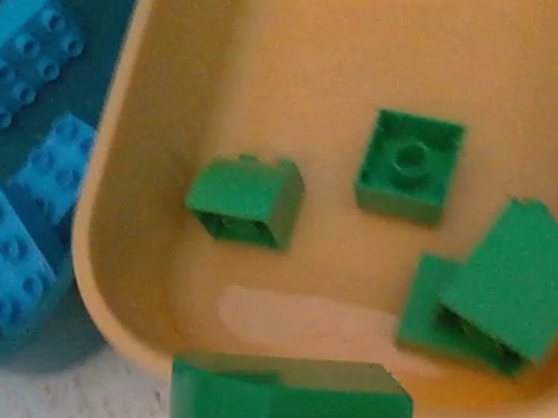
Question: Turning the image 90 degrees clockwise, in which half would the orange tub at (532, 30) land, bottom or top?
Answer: Bottom

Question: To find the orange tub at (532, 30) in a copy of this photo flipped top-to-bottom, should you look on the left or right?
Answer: Right

